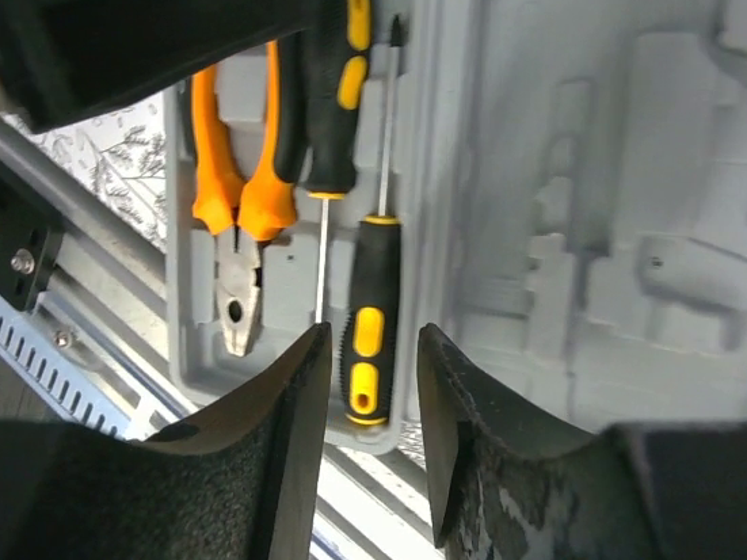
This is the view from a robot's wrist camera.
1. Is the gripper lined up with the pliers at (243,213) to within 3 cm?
no
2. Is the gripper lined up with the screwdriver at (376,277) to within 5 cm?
yes
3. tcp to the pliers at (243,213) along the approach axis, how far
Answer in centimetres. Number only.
7.9
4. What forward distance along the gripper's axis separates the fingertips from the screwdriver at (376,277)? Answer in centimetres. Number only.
4.7
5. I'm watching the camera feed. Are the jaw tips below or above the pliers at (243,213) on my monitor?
below
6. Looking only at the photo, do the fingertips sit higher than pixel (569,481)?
yes
